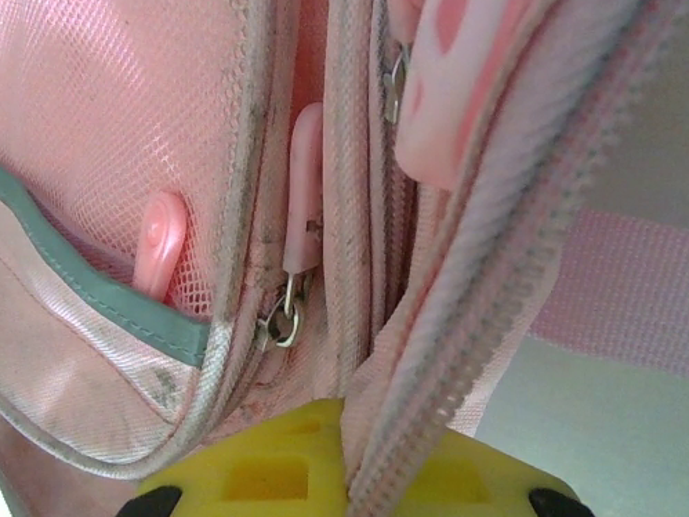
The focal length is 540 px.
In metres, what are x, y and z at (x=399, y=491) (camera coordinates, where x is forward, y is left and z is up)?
(0.063, -0.006, -0.026)

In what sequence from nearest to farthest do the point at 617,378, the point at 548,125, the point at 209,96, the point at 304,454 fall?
the point at 548,125 → the point at 304,454 → the point at 209,96 → the point at 617,378

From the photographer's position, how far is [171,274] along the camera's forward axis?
0.108 m

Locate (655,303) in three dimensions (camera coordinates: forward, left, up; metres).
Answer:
(0.107, -0.061, -0.009)

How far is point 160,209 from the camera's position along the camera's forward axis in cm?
10.5

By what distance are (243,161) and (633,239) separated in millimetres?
77

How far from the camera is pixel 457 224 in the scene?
6.0 cm

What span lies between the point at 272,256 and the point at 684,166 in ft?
0.261

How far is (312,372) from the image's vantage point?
110 millimetres

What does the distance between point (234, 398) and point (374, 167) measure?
0.061m

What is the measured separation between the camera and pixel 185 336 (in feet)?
0.352

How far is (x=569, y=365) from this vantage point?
0.127 metres

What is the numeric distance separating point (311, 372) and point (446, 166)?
59mm

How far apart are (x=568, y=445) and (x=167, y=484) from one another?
0.103 meters

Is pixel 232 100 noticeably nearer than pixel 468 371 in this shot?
No

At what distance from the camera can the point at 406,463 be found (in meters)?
0.062

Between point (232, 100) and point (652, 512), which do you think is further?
point (652, 512)

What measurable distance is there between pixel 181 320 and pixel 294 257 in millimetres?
27

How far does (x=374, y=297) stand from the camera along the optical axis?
0.091 m

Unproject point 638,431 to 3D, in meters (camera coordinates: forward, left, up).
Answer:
(0.121, -0.065, -0.038)

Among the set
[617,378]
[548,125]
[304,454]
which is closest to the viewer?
[548,125]

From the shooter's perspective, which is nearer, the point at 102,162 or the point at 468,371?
the point at 468,371

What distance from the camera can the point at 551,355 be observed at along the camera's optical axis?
0.129 meters
